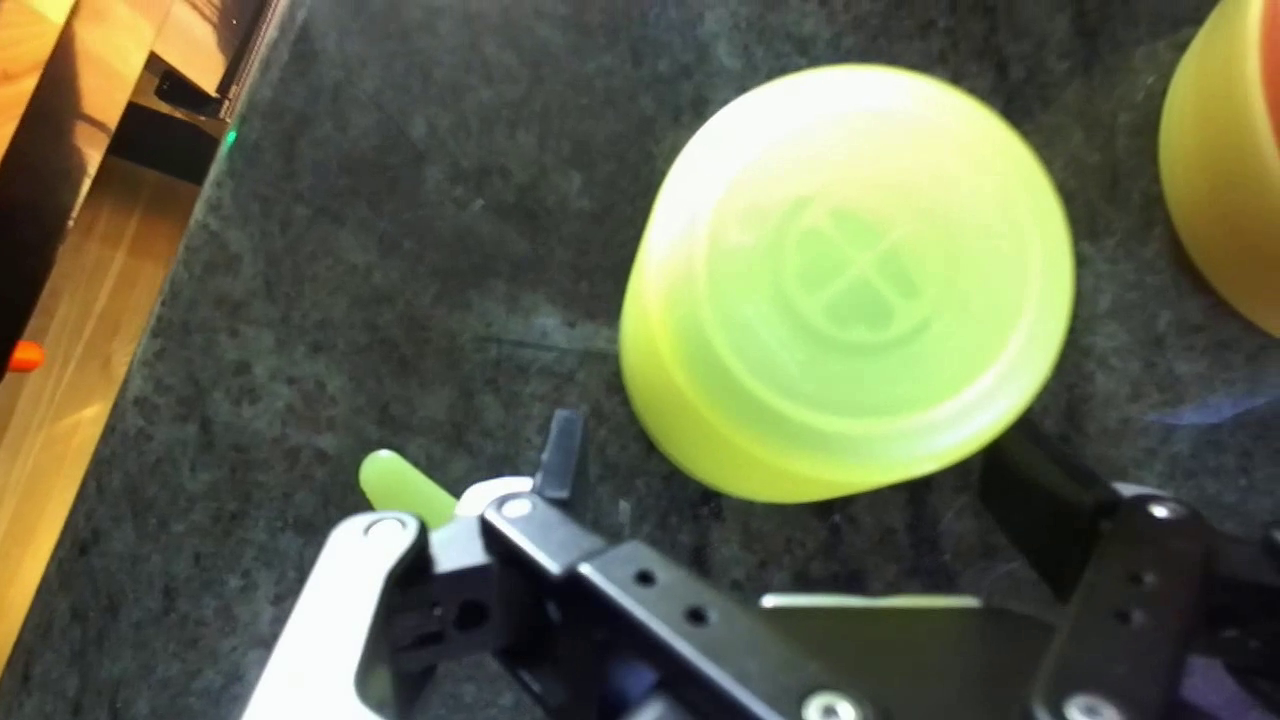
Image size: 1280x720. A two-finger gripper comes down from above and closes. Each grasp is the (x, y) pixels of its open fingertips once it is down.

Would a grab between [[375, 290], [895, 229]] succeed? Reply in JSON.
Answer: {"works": false, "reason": "finger_hits_object"}

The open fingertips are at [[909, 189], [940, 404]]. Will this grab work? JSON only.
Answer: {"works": false, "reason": "too_narrow"}

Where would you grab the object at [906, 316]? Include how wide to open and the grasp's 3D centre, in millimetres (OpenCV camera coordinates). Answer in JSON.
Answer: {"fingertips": [[643, 149], [985, 475]], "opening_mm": 78, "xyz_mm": [27, -9, 122]}

